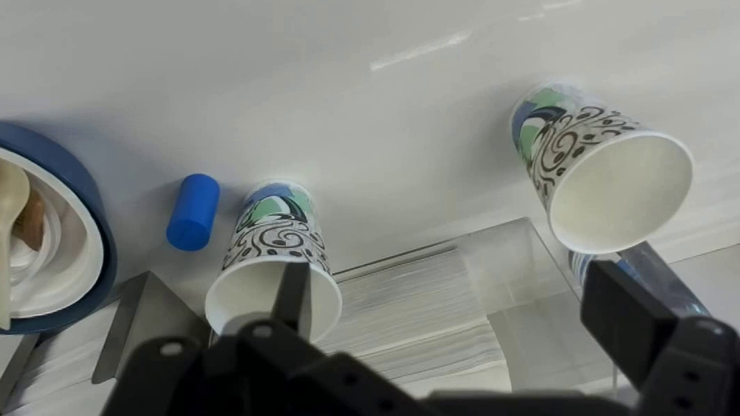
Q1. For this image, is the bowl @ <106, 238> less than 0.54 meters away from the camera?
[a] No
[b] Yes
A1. [b]

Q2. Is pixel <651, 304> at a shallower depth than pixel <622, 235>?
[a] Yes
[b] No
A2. [a]

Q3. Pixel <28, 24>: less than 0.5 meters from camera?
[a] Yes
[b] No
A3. [a]

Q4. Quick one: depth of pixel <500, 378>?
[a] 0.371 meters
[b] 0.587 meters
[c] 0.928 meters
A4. [a]

